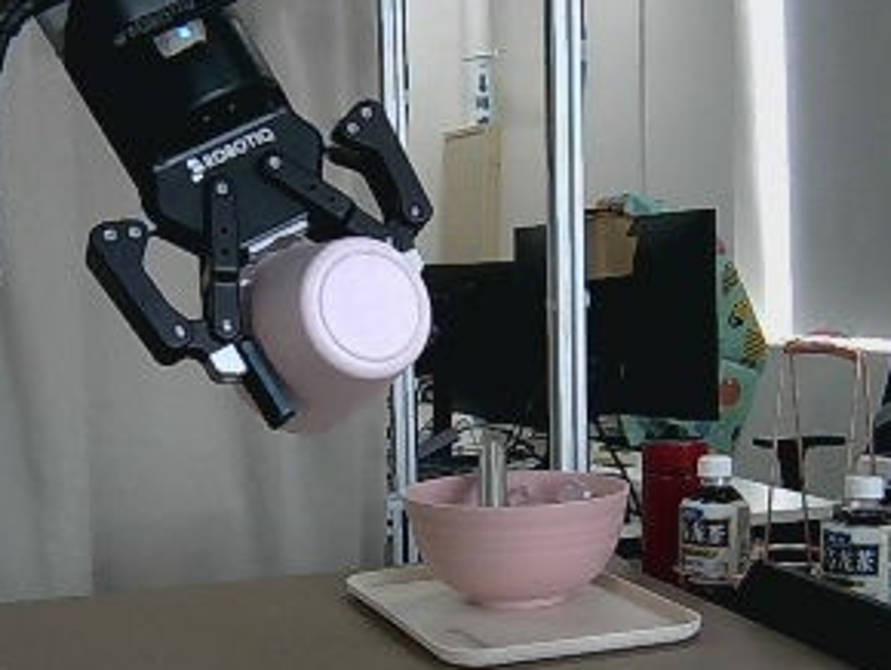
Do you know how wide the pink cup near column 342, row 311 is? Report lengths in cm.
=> ~6.8 cm.
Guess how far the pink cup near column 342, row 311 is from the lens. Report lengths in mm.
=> ~556 mm.
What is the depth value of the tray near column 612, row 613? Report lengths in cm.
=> ~115.9 cm.
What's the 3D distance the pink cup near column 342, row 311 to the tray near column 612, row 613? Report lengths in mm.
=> ~654 mm.
